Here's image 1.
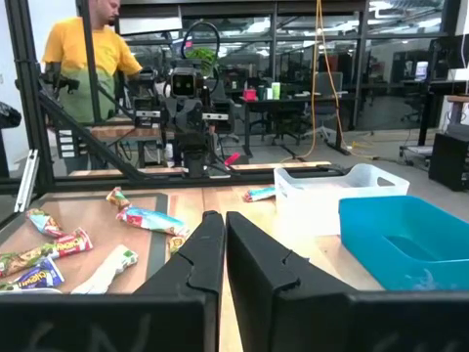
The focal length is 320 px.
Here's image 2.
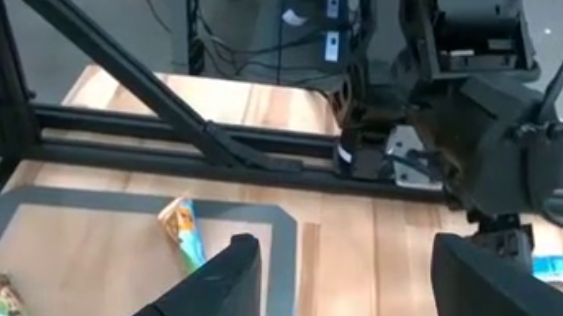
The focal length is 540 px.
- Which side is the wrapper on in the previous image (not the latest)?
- left
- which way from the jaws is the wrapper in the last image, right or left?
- left
